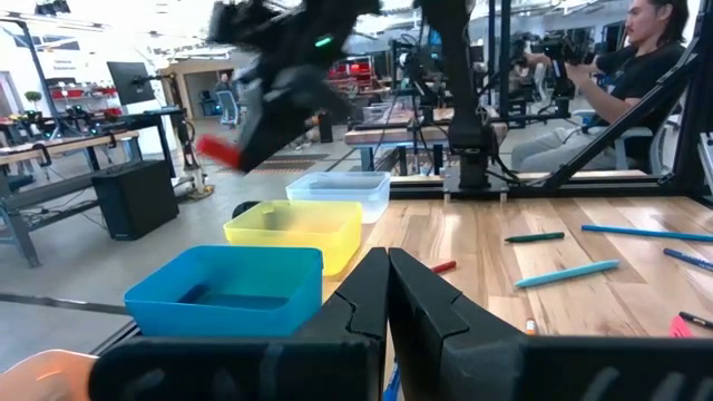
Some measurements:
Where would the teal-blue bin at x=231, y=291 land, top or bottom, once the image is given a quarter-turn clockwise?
Top.
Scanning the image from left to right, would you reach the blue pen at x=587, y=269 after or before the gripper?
After.
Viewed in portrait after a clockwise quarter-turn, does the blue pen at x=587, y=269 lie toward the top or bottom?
Bottom.
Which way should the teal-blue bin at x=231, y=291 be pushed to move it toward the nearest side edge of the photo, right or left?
Left.
